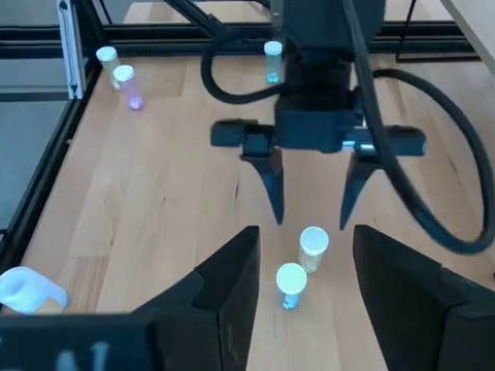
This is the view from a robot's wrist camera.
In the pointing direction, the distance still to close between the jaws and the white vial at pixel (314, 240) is 18.0 centimetres.
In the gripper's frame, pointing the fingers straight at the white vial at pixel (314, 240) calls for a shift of 1.9 centimetres to the right and 10.7 centimetres down.
